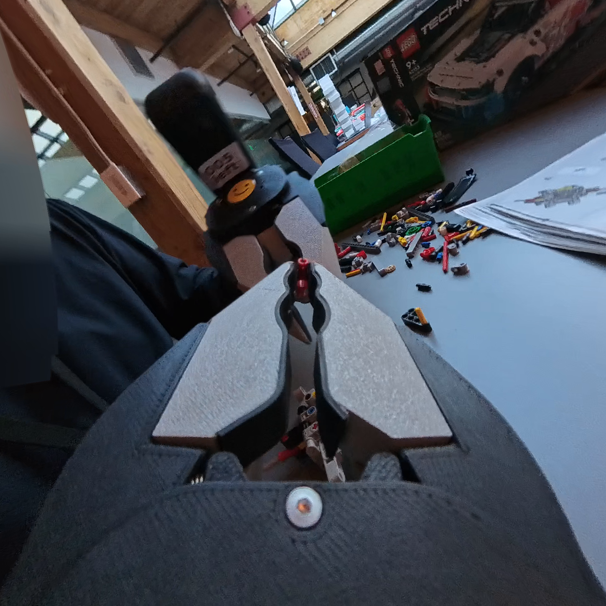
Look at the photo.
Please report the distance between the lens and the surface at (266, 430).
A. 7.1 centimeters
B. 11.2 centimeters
A. 7.1 centimeters
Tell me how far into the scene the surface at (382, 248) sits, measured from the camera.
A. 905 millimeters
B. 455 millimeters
B. 455 millimeters
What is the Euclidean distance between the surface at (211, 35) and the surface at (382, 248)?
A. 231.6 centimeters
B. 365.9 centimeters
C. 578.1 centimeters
C. 578.1 centimeters
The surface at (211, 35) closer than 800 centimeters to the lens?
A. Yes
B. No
A. Yes
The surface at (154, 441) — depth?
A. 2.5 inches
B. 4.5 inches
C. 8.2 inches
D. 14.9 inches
A. 2.5 inches
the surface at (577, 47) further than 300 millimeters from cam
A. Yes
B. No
A. Yes
